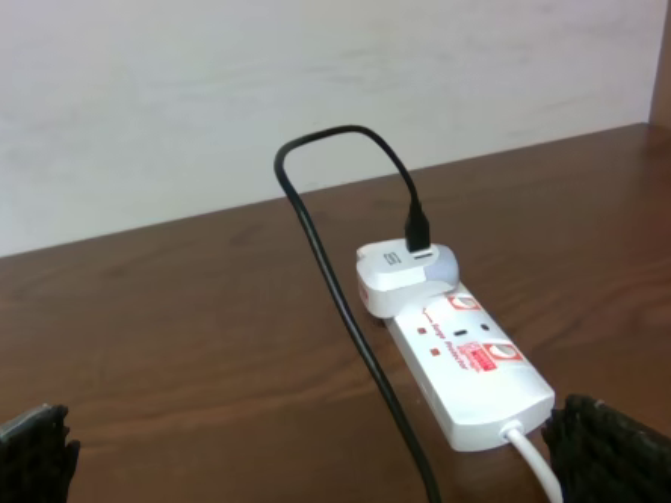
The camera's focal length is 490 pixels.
Suppose a sheet of paper hides the photo's right half. Would most of the socket at (461, 363) be hidden? Answer in JSON. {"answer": "yes"}
Measuring x from the photo's centre, increasing to the left, is the socket at (461, 363)'s horizontal error negative or positive? Answer in JSON. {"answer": "negative"}
